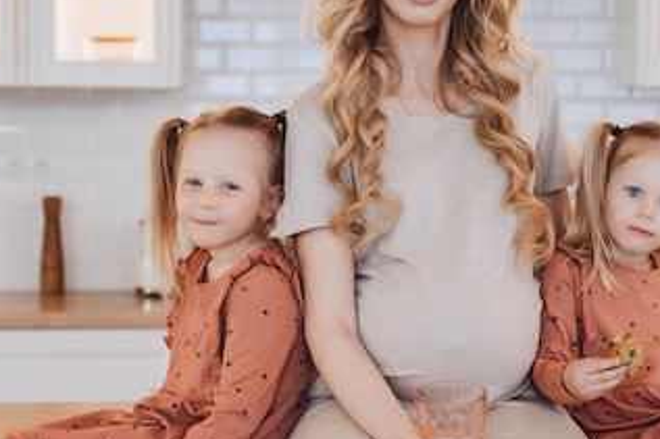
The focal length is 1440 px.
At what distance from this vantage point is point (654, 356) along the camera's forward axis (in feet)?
6.81

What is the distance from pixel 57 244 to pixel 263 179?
7.07 ft

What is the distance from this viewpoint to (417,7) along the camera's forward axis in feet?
7.03

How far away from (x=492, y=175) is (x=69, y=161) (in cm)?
236

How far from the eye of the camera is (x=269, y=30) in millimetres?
4217

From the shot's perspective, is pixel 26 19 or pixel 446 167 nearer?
pixel 446 167

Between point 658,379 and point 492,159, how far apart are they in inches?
15.8

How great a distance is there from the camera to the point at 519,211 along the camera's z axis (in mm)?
2115

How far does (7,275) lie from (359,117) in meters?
2.40

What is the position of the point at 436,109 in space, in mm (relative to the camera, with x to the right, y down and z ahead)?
(162, -168, 2192)

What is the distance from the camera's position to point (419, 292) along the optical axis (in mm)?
2084

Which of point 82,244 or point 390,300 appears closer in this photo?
point 390,300

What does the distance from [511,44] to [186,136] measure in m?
0.52

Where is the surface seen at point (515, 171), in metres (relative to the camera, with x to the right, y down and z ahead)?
(0.27, -0.07, 2.12)

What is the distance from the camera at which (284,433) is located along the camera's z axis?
200 centimetres

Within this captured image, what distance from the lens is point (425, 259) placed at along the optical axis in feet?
6.88

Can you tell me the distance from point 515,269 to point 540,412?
0.71 ft

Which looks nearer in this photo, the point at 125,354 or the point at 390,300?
the point at 390,300

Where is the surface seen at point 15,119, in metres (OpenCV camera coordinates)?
(-0.93, -0.29, 4.25)

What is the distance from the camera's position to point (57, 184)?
4277 millimetres

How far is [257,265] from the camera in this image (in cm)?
204
